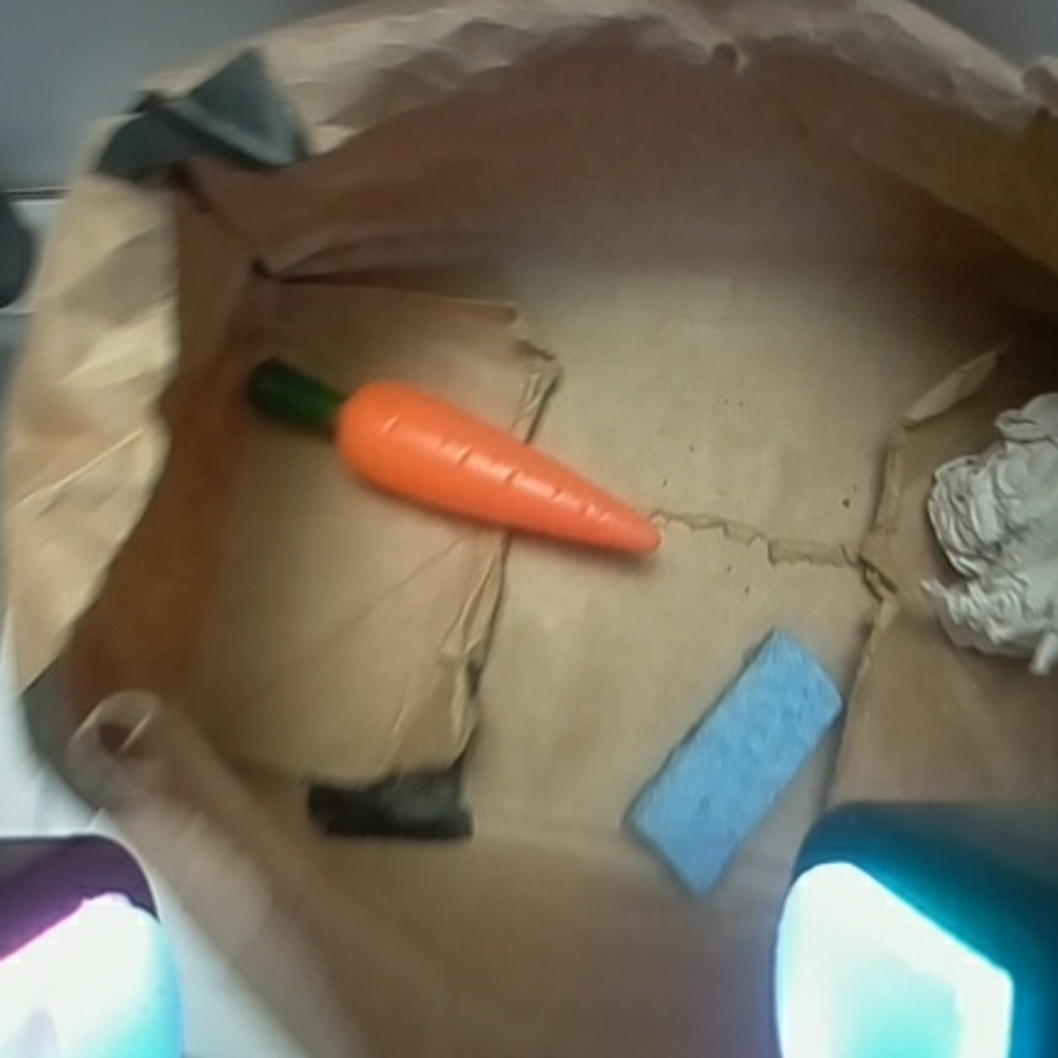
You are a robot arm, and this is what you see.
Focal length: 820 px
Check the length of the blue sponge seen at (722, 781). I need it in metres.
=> Somewhere around 0.064 m.
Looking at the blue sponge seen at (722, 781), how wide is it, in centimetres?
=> It's about 2.6 cm across.
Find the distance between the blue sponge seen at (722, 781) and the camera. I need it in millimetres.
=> 207 mm.
